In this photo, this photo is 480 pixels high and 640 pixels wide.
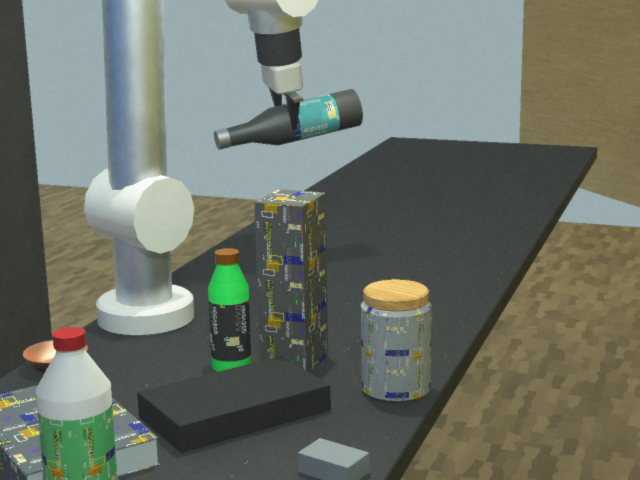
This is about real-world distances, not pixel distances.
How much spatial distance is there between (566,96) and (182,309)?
202.20 inches

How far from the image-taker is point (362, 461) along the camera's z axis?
3.655ft

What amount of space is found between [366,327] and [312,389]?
0.096 meters

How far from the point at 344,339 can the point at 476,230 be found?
0.597 m

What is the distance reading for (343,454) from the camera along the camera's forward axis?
111.9 centimetres

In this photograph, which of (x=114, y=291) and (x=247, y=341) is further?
(x=114, y=291)

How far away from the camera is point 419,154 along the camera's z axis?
8.823 feet

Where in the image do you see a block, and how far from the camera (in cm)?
[333,461], 110.5 cm

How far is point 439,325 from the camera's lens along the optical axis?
60.64 inches

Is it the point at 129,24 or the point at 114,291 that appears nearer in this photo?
the point at 129,24

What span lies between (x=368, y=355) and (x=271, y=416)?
0.138m

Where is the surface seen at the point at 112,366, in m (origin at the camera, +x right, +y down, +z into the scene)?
(-0.266, 0.162, 1.416)

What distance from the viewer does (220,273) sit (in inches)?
53.75

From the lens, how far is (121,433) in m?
1.155

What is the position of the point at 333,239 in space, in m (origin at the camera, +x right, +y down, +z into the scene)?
(0.024, -0.001, 1.973)

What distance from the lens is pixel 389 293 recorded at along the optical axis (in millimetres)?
1275

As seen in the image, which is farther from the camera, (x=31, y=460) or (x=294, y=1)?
(x=294, y=1)

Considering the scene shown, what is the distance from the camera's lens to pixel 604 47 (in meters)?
5.973

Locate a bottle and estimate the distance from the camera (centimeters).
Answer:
(75, 413), 100.9 centimeters
